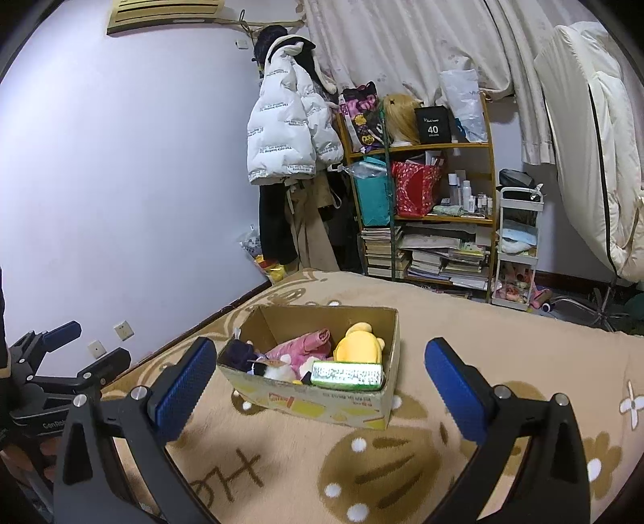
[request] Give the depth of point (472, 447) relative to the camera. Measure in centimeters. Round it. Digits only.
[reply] 21
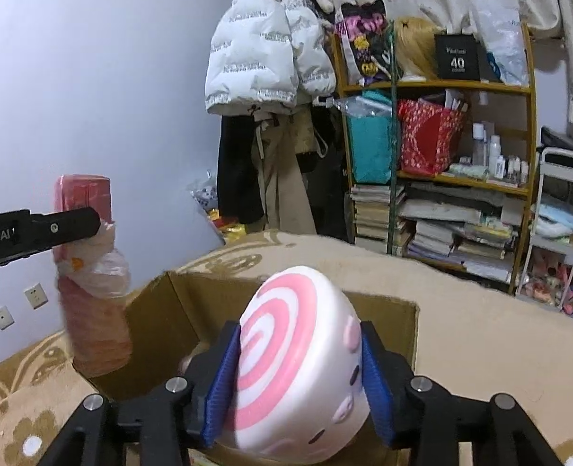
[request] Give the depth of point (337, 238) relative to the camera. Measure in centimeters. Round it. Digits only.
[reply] 127
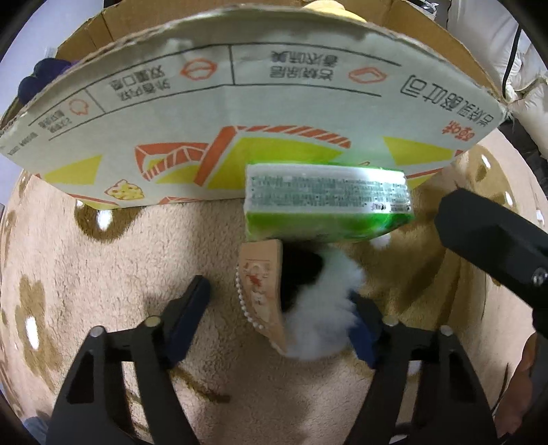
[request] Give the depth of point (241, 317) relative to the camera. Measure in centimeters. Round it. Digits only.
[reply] 11
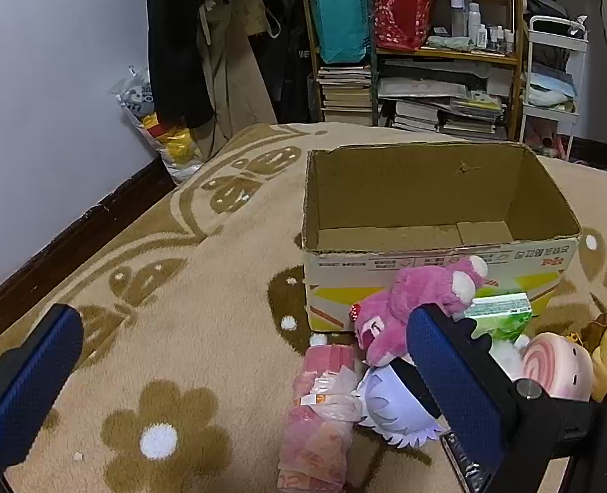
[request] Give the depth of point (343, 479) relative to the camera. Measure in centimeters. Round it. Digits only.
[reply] 24
